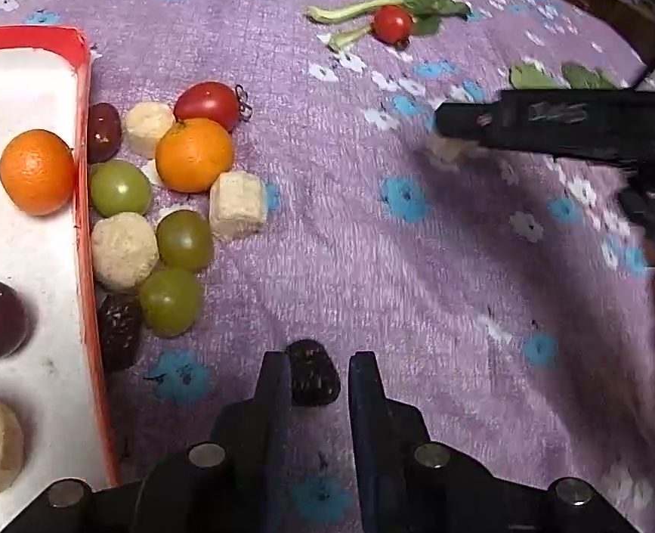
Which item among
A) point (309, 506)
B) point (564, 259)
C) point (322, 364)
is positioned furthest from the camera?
point (564, 259)

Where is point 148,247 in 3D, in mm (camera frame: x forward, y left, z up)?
(166, 67, 7)

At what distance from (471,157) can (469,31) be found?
0.683 ft

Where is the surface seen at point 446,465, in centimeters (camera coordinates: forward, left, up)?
(7.6, -2.1, -3.5)

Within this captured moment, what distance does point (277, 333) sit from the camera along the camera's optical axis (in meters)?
0.182

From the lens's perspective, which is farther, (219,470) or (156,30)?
(156,30)

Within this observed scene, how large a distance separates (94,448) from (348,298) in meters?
0.120

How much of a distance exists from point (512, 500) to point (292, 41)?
0.310 metres

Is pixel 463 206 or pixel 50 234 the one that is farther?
pixel 463 206

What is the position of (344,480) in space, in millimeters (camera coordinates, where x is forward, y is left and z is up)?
(159, -7, -79)

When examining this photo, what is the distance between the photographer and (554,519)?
6.2cm

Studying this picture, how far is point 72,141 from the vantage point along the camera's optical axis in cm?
19.6

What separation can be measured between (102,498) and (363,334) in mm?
137

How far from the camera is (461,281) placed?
225 mm

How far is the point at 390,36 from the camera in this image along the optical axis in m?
0.327

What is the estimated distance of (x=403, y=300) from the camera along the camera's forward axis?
208mm

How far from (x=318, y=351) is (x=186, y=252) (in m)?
0.064

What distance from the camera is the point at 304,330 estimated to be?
188 millimetres

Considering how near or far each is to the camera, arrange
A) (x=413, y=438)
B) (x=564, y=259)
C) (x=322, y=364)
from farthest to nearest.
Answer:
1. (x=564, y=259)
2. (x=322, y=364)
3. (x=413, y=438)

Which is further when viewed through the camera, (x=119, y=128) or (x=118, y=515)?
(x=119, y=128)

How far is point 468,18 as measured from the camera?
0.423 metres

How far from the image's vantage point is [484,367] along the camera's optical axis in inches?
7.94

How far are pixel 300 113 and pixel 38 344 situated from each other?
0.185 meters
